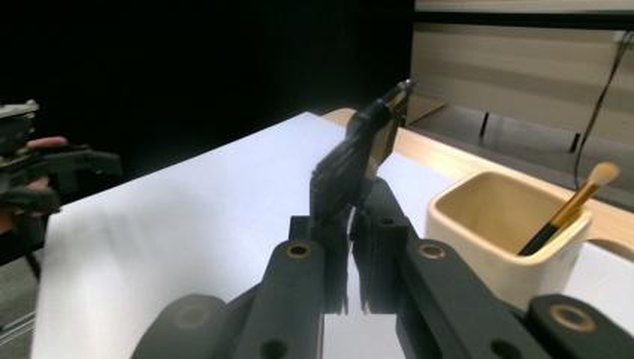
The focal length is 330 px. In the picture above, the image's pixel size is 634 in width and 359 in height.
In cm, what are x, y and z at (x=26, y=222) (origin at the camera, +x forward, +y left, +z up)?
(35.4, 31.9, -4.7)

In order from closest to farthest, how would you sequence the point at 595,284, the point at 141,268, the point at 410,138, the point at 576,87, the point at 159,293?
the point at 595,284, the point at 159,293, the point at 141,268, the point at 410,138, the point at 576,87

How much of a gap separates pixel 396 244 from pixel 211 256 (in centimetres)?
34.2

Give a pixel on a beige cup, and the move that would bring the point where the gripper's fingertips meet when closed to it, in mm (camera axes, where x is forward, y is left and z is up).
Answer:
(501, 231), offset (163, -150, -36)

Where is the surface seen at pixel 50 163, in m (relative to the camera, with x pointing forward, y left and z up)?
(0.368, 0.304, 0.018)

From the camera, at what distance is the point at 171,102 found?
3.029 feet

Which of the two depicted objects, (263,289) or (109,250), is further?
(109,250)

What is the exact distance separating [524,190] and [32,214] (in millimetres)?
484

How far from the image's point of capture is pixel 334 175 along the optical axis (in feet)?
0.25

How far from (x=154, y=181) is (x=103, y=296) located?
0.769ft

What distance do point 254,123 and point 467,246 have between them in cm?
96.8

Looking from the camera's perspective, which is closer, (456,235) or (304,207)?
(456,235)

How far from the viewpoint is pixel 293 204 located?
440mm

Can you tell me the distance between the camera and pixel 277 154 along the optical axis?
56.2cm

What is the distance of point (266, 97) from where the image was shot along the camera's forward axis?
43.13 inches

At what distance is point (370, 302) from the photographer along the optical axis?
86 millimetres

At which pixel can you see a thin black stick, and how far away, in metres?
[359,150], 0.076 metres

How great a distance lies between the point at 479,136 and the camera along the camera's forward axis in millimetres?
1756

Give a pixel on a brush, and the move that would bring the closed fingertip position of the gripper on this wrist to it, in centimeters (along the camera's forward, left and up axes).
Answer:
(571,208), offset (9.7, -15.8, -1.1)

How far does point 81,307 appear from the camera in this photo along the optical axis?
1.129ft
